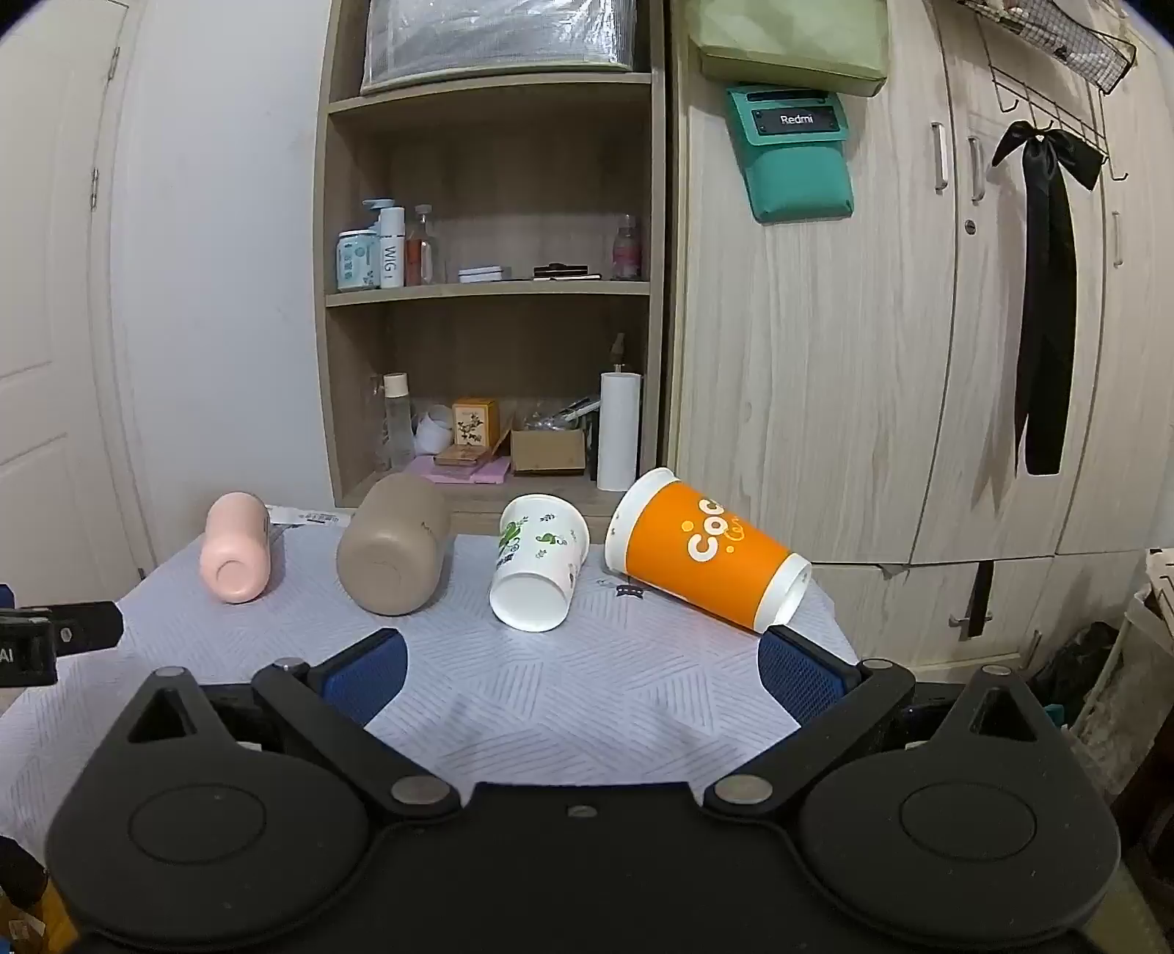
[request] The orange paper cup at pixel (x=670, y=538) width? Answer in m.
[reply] approximately 0.069 meters
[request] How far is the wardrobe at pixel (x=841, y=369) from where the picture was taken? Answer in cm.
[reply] approximately 62.1 centimeters
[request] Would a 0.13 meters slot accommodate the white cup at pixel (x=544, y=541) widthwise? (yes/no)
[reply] yes
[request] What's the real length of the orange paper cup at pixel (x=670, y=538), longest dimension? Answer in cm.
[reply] approximately 14.4 centimeters
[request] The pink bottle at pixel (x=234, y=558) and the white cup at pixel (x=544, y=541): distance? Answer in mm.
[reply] approximately 232 millimeters
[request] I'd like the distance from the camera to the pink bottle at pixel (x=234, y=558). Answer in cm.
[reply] approximately 34.6 centimeters
